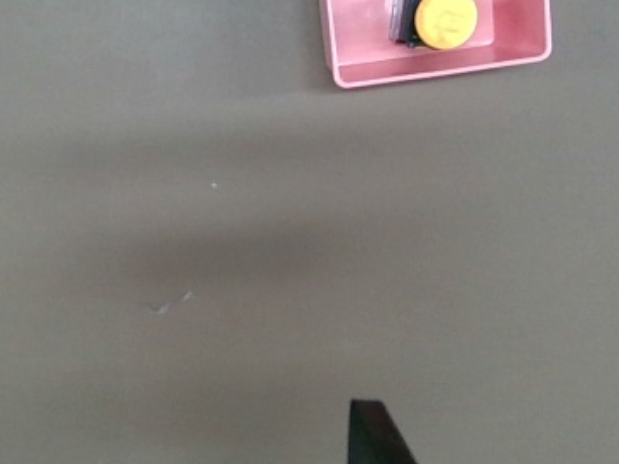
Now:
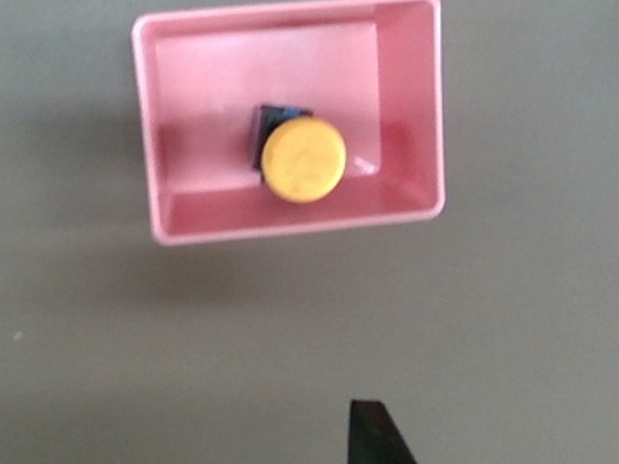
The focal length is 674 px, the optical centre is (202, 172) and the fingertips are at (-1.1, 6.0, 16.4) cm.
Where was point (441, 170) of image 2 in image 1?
[548, 26]
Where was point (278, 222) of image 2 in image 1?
[427, 69]
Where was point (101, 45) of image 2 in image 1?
out of view
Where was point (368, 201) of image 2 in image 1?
[489, 59]
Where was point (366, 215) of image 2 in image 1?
[493, 62]
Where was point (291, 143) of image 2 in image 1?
[437, 4]
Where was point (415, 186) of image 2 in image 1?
[526, 42]
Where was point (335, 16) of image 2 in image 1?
out of view
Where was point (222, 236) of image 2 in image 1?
[387, 80]
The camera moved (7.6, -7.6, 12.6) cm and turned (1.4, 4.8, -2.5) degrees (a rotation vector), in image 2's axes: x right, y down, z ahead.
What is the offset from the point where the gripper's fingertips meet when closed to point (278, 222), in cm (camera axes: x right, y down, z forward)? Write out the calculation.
In image 1: (427, 69)
Lens distortion: small
Corrected for the turn = (427, 69) rotated by (-1.4, -4.8, 2.5) degrees = (369, 96)
Disparity in y = 96 - 222 = -126 px
Pixels from centre = 96 - 172 = -76 px
Depth = (focal length · move down - pixels from centre · move ahead) / disparity = (674 · (-7.6) - (-76) · 12.6) / (-126) = (-5122.4 - (-957.6)) / (-126) = -4164.8 / (-126) = 33.1 cm
Right of the camera = (x - centre x) · depth / focal length = (278 - 202) · 33.1 / 674 = 3.7 cm
Down from the camera = (y - centre y) · depth / focal length = (222 - 172) · 33.1 / 674 = 2.5 cm
From the fingertips = (right, down, depth) - fingertips = (3.7, 2.5, 33.1) - (-1.1, 6.0, 16.4) = (4.8, -3.5, 16.7) cm
Between the fingers? no
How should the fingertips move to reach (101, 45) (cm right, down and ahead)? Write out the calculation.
In image 1: out of view, so can't triangulate
Estimated depth ≈ 37.5 cm
Right of the camera = (x - centre x) · depth / focal length = (101 - 202) · 37.5 / 674 = -5.6 cm
Down from the camera = (y - centre y) · depth / focal length = (45 - 172) · 37.5 / 674 = -7.1 cm
From the fingertips = (right, down, depth) - fingertips = (-5.6, -7.1, 37.5) - (-1.1, 6.0, 16.4) = (-4.5, -13.1, 21.1) cm
Between the fingers? no
